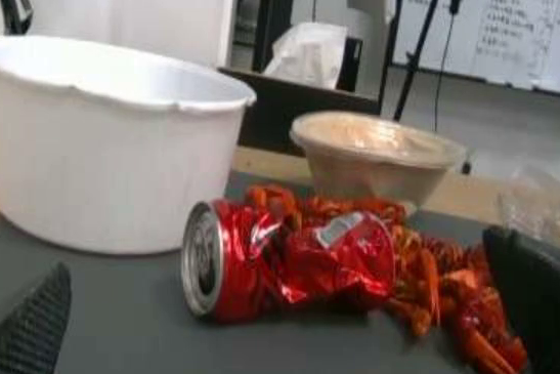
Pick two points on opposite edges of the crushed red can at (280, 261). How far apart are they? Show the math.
Physical size ≈ 13.3 cm
Edges: (181, 261), (393, 261)
Size in the image = 393 - 181 = 212 px
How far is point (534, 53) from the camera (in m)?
2.456
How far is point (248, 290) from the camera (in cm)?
28.5
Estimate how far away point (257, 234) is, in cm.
29.4
